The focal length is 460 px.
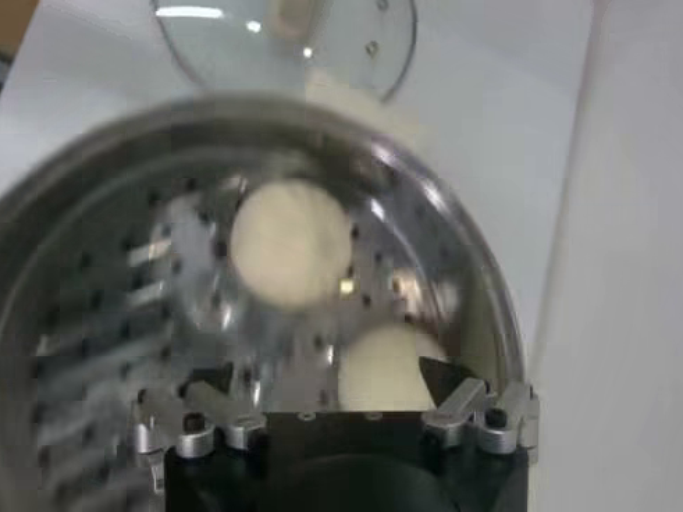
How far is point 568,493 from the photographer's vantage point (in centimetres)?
46.0

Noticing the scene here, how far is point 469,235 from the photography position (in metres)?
0.276

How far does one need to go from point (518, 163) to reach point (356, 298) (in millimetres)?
343

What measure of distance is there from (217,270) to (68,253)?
8.7 cm

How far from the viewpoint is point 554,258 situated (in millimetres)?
563

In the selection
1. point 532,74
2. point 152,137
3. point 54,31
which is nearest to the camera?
point 152,137

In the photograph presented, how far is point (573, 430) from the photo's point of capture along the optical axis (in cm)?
48.0

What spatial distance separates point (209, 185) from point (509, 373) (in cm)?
22.1

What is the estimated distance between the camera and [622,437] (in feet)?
1.428

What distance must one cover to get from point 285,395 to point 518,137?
435 mm

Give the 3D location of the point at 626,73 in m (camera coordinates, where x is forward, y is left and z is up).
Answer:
(0.562, -0.333, 0.214)

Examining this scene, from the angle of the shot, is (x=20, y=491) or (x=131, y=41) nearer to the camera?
(x=20, y=491)

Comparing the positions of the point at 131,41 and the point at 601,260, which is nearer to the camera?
the point at 131,41

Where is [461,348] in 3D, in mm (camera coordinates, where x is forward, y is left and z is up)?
(305, -78, -60)

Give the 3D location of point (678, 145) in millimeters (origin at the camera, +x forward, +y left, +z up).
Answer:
(479, -333, 110)

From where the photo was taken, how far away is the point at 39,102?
0.399 meters

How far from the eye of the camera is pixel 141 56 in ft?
1.424

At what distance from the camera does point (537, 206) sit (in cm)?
56.3

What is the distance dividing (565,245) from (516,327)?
1.070 feet

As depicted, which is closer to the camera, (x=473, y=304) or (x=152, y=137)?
(x=152, y=137)

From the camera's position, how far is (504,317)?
28.4cm

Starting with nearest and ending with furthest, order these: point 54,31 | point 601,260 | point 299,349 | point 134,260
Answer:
1. point 134,260
2. point 299,349
3. point 54,31
4. point 601,260

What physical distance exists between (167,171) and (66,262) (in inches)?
3.19
